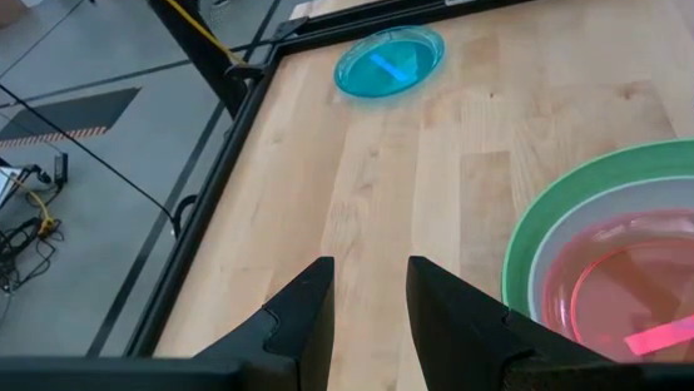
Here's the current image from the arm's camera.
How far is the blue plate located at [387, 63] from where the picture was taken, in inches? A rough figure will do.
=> Approximately 24 inches.
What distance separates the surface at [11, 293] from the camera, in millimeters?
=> Depth: 2235 millimeters.
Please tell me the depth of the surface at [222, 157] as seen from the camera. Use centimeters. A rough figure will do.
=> The camera is 58 centimeters from the surface at [222, 157].
